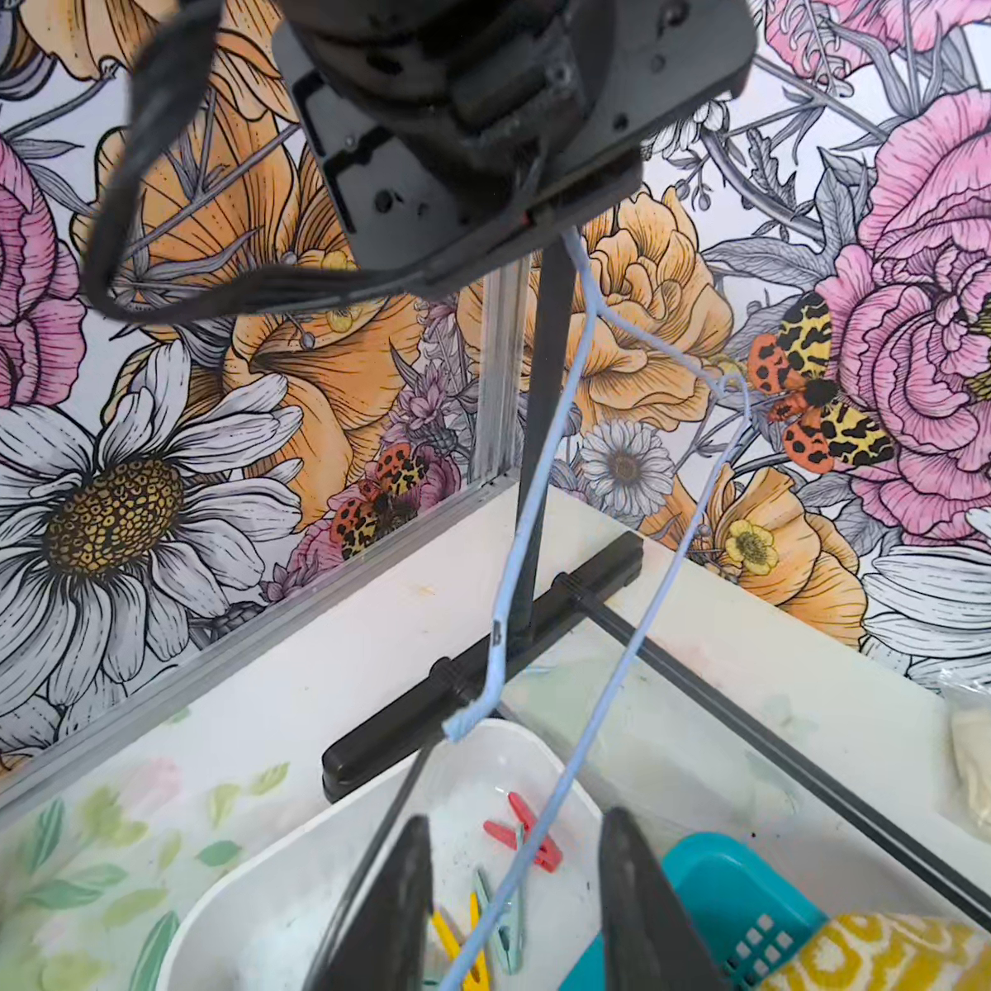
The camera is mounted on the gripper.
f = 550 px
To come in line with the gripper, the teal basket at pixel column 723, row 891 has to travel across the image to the left.
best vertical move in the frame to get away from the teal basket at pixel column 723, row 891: up
